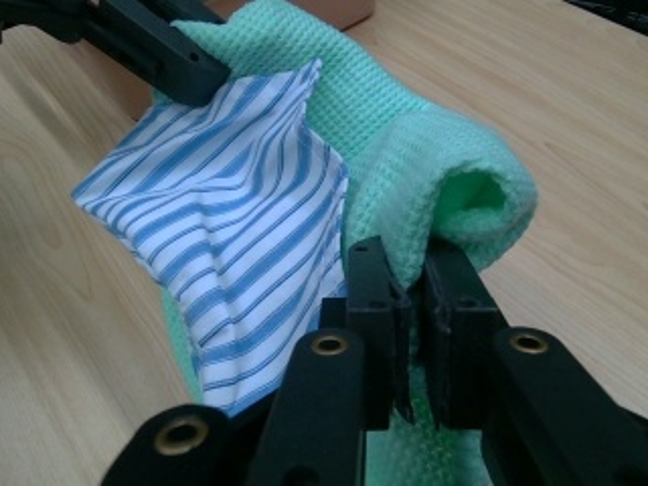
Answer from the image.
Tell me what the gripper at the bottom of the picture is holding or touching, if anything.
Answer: It is pinching a green textured cloth.
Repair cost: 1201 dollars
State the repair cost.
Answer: 1201 dollars
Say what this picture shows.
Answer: A black gripper is closed on a green textured cloth, with a blue and white striped cloth beside it on a wooden surface.
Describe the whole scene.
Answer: A green waffle-textured cloth and a blue and white striped piece of fabric lie together on a light wood-grain surface. Black gripper jaws reach in from the bottom and pinch the green cloth, while another black mechanical part touches the fabric at the upper left. Part of a brownish object is visible behind the cloth at the top.
camera to the green cloth at (442, 173) distance pls
No need to be exact.
Answer: 3 inches
Find the distance between the spot at (250, 223) and the camera. No need to be exact.
Answer: 5 inches
Estimate the camera's range to the striped cloth at (229, 233). No need to be exact.
Answer: 5 inches
